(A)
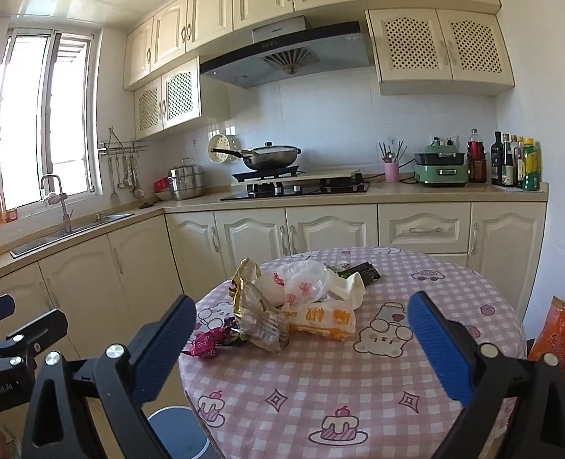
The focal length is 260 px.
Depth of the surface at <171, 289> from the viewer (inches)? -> Close to 60.8 inches.
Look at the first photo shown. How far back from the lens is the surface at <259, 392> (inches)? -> Depth: 10.2 inches.
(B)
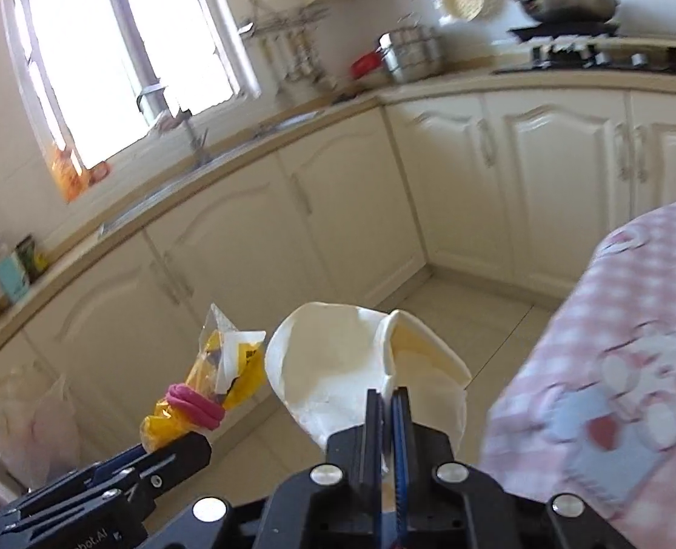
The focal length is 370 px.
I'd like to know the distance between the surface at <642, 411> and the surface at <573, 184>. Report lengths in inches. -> Roughly 35.4 inches.
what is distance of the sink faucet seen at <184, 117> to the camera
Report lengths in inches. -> It's about 48.7 inches away.
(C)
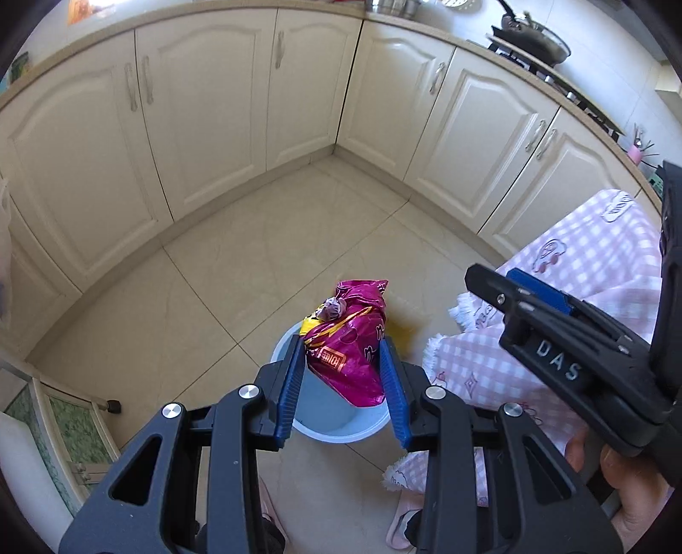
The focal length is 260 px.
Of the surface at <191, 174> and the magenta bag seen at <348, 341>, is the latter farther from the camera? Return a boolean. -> false
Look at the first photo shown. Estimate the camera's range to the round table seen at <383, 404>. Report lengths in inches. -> Estimated at 8.3 inches.
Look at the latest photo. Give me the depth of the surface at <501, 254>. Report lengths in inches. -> Roughly 39.6 inches.
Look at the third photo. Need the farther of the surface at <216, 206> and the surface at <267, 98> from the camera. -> Looks like the surface at <216, 206>.
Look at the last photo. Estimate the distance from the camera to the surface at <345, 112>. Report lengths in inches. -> 42.7 inches from the camera.
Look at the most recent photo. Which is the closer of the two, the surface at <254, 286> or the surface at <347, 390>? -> That would be the surface at <347, 390>.
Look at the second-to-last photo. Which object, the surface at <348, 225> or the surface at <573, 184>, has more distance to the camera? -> It would be the surface at <348, 225>.
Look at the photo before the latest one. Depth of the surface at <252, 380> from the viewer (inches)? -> Roughly 7.7 inches from the viewpoint.
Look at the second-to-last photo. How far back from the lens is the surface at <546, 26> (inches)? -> I'd say 30.0 inches.
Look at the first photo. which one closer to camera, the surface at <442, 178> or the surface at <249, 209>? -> The surface at <442, 178> is in front.
